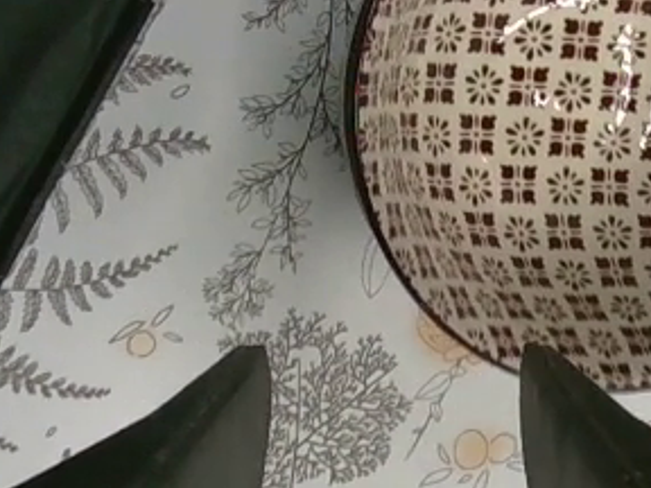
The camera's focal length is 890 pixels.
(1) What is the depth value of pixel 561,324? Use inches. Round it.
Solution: 8
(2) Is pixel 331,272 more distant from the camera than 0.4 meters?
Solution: nope
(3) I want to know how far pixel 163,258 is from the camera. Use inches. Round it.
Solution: 9
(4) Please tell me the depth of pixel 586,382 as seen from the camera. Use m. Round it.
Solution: 0.12
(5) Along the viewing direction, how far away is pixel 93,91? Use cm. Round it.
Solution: 23
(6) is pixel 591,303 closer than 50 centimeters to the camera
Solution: yep
